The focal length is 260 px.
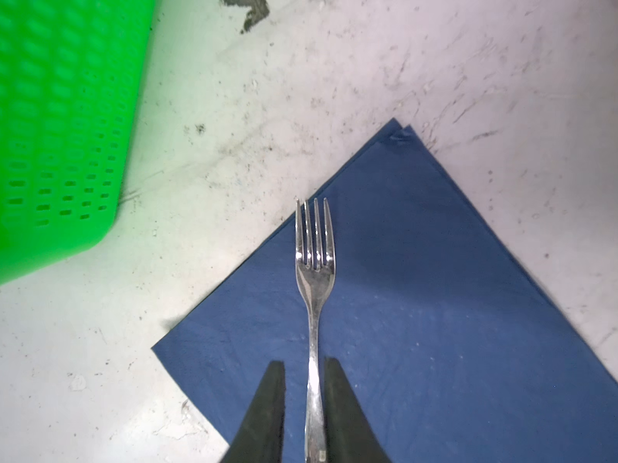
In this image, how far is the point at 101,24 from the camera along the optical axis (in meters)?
0.120

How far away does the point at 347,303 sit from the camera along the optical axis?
0.495 ft

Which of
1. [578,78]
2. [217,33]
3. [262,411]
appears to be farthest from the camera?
[217,33]

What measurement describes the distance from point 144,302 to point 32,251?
7.2cm

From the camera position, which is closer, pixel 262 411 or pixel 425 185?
pixel 262 411

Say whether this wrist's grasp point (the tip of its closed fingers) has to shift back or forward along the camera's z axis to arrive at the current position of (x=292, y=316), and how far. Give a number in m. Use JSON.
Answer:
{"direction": "forward", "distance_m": 0.062}

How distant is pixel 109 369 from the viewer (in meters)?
0.191

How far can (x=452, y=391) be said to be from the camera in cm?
14.5

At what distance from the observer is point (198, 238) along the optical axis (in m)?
0.168

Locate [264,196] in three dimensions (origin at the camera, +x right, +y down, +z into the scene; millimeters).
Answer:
(-27, -20, 157)

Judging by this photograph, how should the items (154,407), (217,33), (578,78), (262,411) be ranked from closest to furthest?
(262,411) → (578,78) → (217,33) → (154,407)

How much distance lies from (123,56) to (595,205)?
9.89 inches

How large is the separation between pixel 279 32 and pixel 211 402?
220 mm

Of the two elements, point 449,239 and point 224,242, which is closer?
point 449,239

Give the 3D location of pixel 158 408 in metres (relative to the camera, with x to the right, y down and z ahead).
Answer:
(-0.108, 0.119, 0.186)

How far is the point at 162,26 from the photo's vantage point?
15.8cm

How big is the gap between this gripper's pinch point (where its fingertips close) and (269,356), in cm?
7.5

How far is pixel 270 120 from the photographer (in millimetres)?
152

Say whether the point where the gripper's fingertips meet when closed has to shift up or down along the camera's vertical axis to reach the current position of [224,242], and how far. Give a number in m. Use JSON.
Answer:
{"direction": "up", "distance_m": 0.041}

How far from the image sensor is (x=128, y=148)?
6.72 inches

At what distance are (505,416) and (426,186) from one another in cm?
12.0

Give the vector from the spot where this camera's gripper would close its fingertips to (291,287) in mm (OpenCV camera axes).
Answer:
(-7, -17, 61)

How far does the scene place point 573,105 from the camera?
0.125 metres

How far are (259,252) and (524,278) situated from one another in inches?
5.50

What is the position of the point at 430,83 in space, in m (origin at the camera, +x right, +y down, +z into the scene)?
(0.063, -0.072, 0.135)

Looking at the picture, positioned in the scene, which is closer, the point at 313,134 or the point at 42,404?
the point at 313,134
